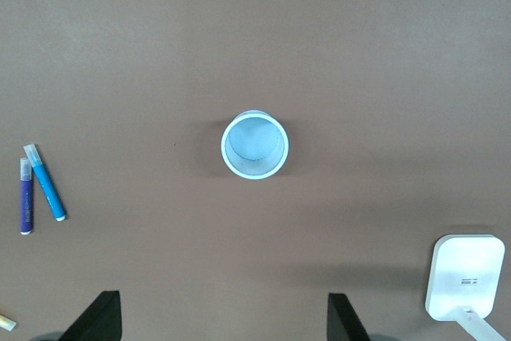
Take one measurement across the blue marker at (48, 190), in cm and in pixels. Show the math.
Actual size ~ 13.0 cm
Edge pixels: (29, 145), (62, 220)
Size in pixels = sqrt((62 - 29)**2 + (220 - 145)**2) = 82 px
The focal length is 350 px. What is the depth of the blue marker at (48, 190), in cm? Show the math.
Depth = focal length * actual size / size in pixels = 350 * 13.0 / 82 = 55.5 cm
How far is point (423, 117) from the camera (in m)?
0.555
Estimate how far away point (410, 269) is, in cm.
62.5
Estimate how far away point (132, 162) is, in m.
0.565
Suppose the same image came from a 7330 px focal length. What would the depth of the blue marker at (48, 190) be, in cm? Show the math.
Depth = focal length * actual size / size in pixels = 7330 * 13.0 / 82 = 1162.1 cm
